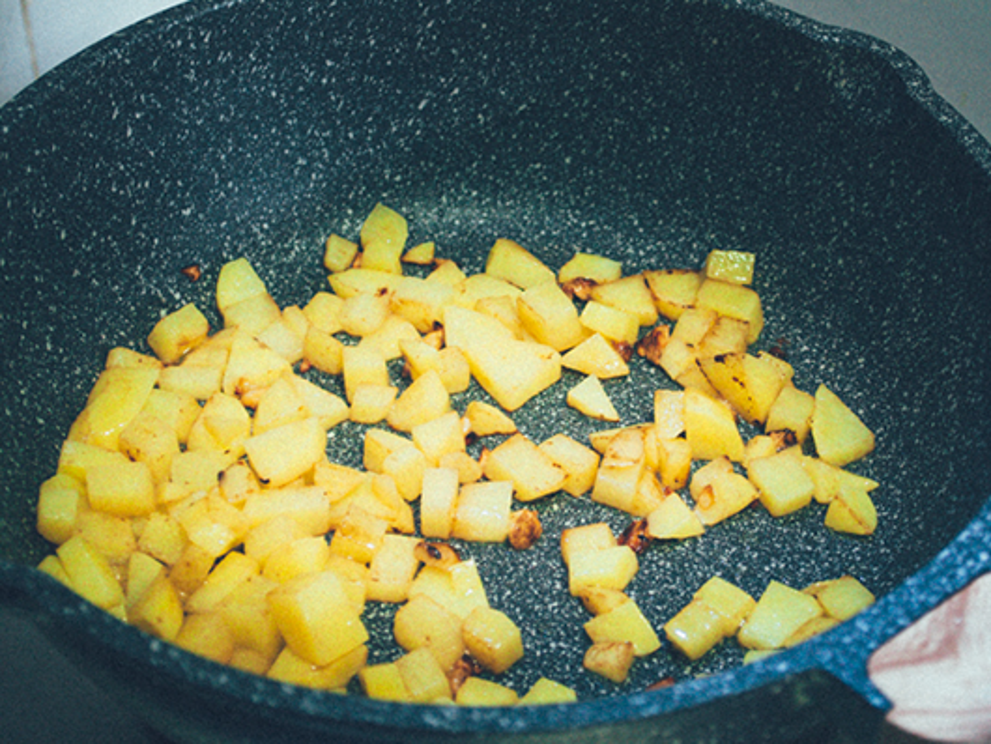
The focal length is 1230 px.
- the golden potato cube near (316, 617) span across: 0.8 in
